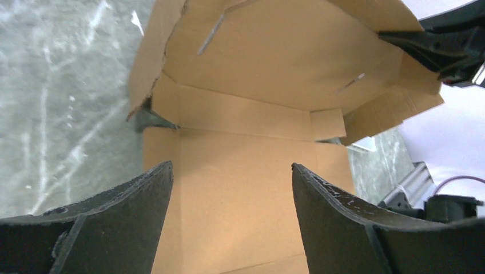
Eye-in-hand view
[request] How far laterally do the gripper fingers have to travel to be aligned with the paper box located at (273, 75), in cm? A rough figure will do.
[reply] 5 cm to the right
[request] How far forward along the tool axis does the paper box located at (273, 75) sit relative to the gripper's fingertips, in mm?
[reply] around 205 mm
